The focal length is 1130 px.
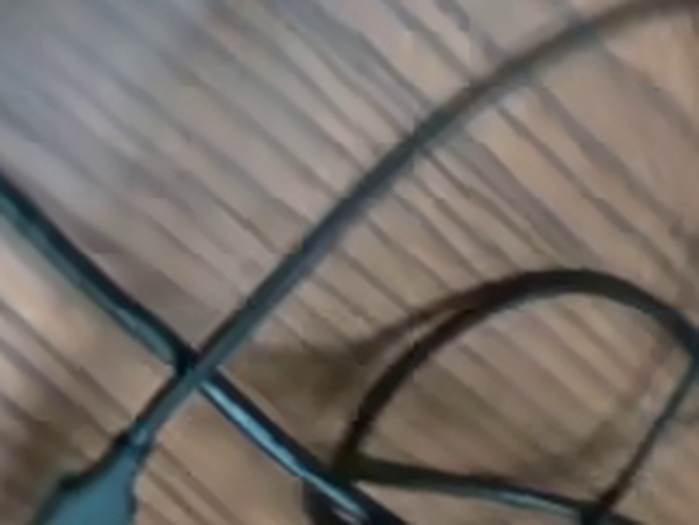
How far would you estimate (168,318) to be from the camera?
22.7 centimetres

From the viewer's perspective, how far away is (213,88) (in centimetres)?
21.0

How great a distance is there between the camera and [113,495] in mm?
238

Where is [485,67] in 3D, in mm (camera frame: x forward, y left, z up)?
(227, -27, 39)

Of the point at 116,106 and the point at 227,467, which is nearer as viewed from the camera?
the point at 116,106

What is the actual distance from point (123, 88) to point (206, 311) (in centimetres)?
4.7

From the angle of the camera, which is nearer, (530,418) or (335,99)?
(335,99)

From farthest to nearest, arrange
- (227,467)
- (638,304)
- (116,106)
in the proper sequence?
(638,304)
(227,467)
(116,106)

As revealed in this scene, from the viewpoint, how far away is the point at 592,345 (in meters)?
0.27

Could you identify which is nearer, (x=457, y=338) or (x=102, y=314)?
(x=102, y=314)

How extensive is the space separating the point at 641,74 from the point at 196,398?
0.375ft

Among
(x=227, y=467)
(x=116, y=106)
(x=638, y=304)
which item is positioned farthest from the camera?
(x=638, y=304)

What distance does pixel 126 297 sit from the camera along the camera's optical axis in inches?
8.74

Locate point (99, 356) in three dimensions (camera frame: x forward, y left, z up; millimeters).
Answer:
(226, 44, -17)

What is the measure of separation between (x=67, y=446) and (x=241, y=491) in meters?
0.04

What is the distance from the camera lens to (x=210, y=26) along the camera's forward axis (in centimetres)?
20.4

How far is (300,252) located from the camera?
0.23 metres

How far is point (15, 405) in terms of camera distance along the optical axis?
0.737 feet

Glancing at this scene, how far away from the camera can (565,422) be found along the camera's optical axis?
11.12 inches

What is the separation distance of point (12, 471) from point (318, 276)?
66 mm

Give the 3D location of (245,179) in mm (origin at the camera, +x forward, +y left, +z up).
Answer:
(220, 18, 15)

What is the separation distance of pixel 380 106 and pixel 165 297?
0.05 meters

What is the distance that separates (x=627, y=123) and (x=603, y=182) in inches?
0.57
